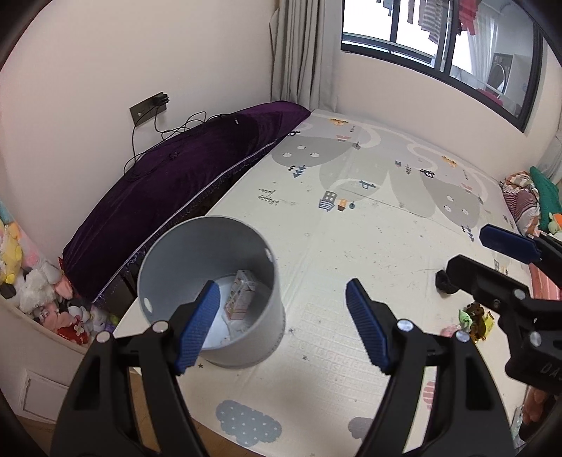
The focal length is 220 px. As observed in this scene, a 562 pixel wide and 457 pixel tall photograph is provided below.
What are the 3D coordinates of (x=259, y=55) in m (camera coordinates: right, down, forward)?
(-0.149, -1.096, 1.046)

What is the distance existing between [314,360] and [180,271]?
36.5 centimetres

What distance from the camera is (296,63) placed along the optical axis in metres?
1.09

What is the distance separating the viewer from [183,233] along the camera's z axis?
13.89 inches

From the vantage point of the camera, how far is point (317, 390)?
39.0 centimetres

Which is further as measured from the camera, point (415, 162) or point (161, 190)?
point (415, 162)

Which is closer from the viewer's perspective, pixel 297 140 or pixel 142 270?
pixel 142 270

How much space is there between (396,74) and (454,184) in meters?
0.80

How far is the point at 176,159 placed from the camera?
698 millimetres

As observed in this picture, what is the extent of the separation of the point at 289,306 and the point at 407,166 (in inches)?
35.66

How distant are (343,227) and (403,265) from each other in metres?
0.23

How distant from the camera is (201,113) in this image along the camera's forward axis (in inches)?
35.60

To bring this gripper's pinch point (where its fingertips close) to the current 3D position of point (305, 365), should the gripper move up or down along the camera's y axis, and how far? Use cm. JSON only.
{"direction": "down", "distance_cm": 29.2}

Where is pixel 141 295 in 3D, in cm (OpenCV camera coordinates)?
(-21.1, 10.1, 25.7)

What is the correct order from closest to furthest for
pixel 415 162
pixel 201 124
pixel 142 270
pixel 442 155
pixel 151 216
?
pixel 142 270
pixel 151 216
pixel 201 124
pixel 415 162
pixel 442 155

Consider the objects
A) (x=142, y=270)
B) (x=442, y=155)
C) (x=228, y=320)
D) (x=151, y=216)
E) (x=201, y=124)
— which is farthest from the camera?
(x=442, y=155)

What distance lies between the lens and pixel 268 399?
37.7 centimetres

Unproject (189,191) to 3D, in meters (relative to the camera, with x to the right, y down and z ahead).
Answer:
(-0.334, -0.130, 0.706)

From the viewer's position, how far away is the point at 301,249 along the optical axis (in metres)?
0.64

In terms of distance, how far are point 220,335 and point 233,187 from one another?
55.9 cm

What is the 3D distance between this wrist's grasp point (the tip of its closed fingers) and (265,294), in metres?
0.40

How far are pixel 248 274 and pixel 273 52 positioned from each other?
144.9 centimetres

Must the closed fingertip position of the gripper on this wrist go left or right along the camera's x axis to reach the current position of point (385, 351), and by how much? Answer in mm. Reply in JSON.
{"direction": "right", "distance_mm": 40}

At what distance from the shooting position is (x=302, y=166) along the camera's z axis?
90.2cm

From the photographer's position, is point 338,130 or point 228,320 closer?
point 228,320

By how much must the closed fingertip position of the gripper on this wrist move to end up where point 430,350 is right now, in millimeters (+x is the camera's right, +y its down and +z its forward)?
(61, 16, -68)

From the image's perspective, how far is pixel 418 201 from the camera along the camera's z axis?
30.25 inches
